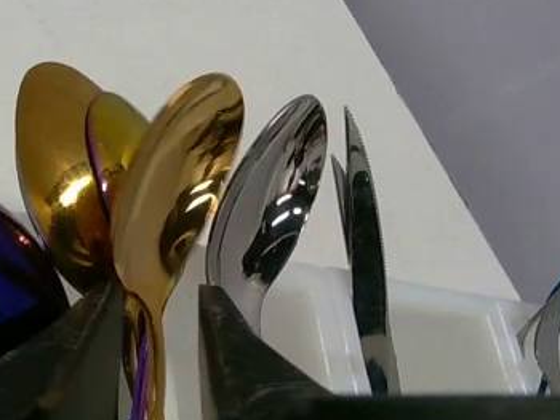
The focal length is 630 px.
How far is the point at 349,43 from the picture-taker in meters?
0.511

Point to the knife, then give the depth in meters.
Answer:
[364,254], 0.226 meters

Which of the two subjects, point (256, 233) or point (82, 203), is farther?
point (256, 233)

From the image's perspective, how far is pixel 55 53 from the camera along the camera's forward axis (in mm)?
277

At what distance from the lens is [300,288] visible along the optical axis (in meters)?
0.210

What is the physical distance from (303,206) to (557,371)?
22.8 centimetres

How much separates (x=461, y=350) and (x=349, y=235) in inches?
4.20

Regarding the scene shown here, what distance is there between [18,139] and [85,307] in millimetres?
49

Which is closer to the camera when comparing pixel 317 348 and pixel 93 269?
pixel 93 269

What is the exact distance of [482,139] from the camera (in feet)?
1.932

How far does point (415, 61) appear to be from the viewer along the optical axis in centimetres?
59.7

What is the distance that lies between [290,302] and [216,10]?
0.800 feet

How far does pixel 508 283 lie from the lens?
53.6 cm

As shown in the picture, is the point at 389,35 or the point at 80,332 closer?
the point at 80,332

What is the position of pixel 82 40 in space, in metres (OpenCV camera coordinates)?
(-0.095, -0.082, 0.294)

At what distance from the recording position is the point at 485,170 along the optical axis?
0.595 meters

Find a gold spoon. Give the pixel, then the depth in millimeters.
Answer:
(180, 158), 149 millimeters

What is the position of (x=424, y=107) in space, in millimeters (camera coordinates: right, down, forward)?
(130, -93, 604)

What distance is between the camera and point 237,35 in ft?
1.303
